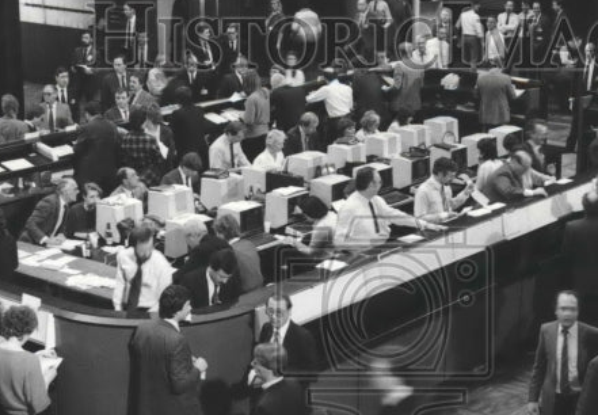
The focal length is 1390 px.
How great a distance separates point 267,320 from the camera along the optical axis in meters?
7.97

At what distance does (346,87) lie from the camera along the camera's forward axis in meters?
15.0

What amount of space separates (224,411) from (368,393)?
144 cm

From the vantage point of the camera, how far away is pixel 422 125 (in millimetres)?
14400

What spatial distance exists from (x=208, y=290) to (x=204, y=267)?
146mm

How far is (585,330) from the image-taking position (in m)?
7.61

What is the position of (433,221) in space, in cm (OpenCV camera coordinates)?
(97, 10, 1006)

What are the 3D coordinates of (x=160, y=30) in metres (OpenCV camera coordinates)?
(-2.00, -2.56, 20.50)

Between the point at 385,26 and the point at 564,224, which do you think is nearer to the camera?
the point at 564,224

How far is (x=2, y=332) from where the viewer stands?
24.7 ft

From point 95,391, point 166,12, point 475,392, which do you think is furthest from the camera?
point 166,12

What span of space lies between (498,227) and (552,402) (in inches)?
95.3

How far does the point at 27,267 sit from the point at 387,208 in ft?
8.55

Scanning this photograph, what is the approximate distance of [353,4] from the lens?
2328 cm

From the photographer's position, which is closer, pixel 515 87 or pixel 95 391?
pixel 95 391

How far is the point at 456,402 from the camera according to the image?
971cm

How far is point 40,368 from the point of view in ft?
24.8

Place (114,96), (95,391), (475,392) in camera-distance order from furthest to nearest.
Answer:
(114,96), (475,392), (95,391)

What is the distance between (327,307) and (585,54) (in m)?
12.6

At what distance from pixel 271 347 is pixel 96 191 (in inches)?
160

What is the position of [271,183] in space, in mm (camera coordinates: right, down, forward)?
(-231, -203, 12068)

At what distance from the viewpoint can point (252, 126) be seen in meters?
14.1

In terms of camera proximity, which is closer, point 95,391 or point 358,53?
point 95,391
